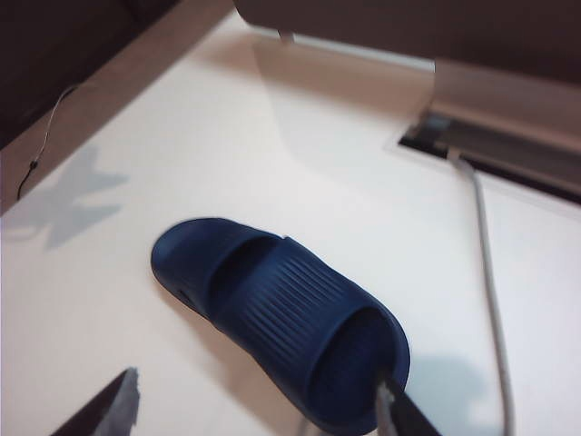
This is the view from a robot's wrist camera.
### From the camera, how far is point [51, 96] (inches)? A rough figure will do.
100 inches

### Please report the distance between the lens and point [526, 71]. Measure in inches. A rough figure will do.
19 inches

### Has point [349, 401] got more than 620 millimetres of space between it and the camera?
no

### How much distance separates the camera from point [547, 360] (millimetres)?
349 millimetres

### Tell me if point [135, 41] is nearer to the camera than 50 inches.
no

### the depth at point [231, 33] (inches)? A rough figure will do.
34 inches

